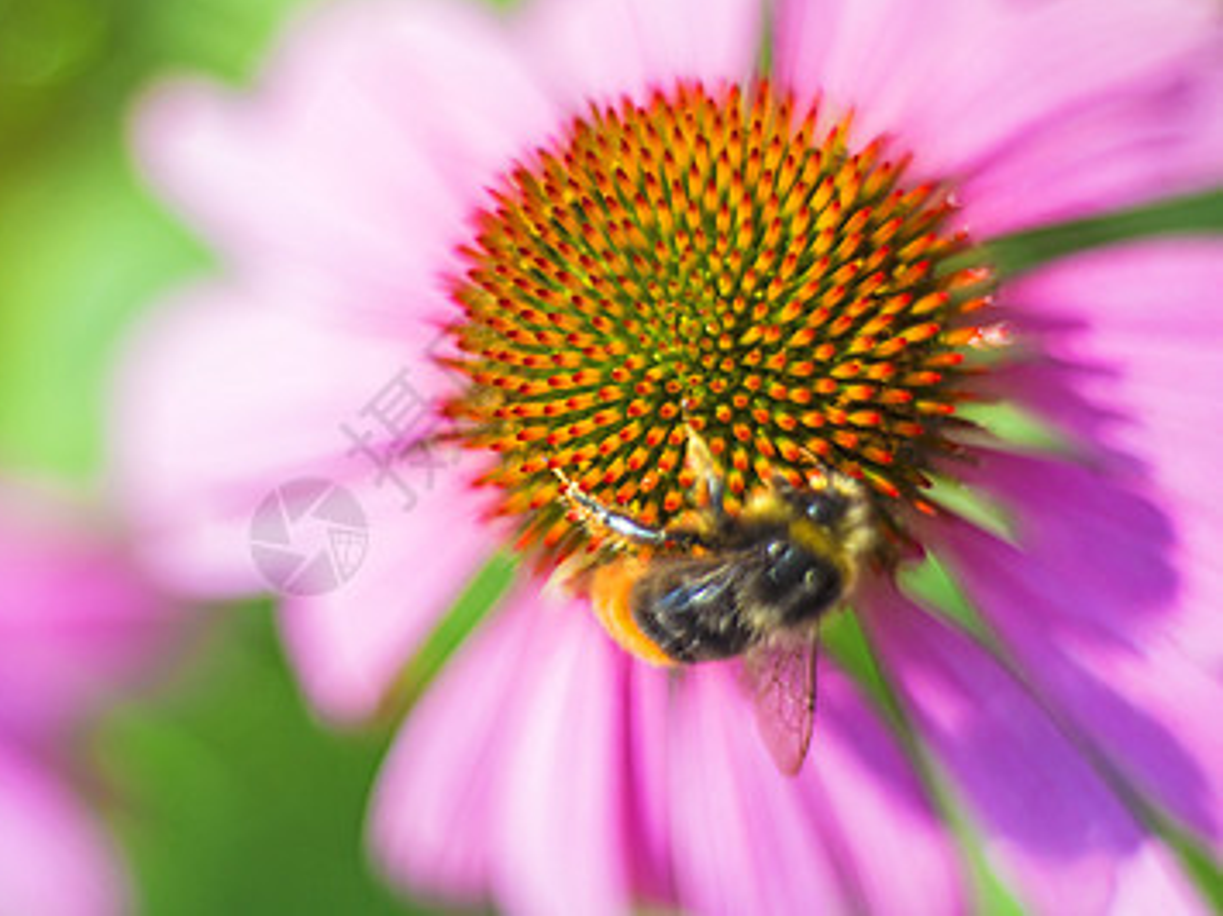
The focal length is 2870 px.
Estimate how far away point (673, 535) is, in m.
0.163
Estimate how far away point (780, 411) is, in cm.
16.7
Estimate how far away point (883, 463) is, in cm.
16.6
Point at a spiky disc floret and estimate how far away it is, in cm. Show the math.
Location: (711, 311)
Edge pixels: (456, 339), (987, 277)
Size in pixels = √((987 − 456)² + (339 − 277)²) = 535 px
Actual size ≈ 3.1 cm
Depth = focal length × actual size ÷ size in pixels = 2870 × 3.1 ÷ 535 = 16.6 cm
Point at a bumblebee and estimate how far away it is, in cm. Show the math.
Location: (735, 583)
Edge pixels: (570, 563), (849, 597)
Size in pixels = √((849 − 570)² + (597 − 563)²) = 281 px
Actual size ≈ 1.6 cm
Depth = focal length × actual size ÷ size in pixels = 2870 × 1.6 ÷ 281 = 16.3 cm
